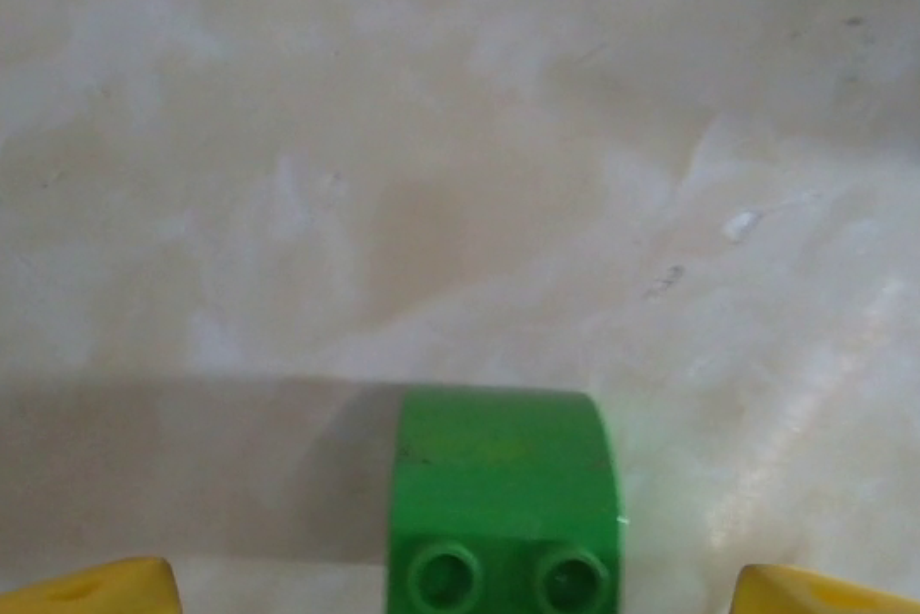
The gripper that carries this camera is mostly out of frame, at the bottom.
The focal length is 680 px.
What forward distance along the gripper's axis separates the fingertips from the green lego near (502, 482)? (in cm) 0.6 cm.
